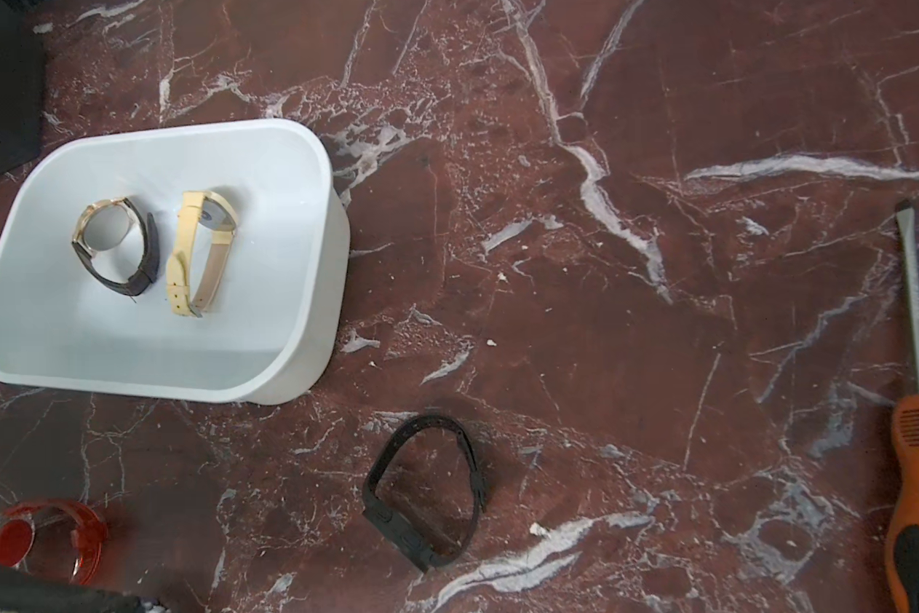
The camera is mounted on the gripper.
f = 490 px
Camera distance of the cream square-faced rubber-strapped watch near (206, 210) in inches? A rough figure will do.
13 inches
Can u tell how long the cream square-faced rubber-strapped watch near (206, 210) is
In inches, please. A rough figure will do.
3 inches
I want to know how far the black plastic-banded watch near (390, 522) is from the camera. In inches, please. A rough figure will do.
10 inches
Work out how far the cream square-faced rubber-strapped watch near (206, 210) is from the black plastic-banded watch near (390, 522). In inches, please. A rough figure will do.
9 inches
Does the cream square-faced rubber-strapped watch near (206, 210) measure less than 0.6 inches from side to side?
No
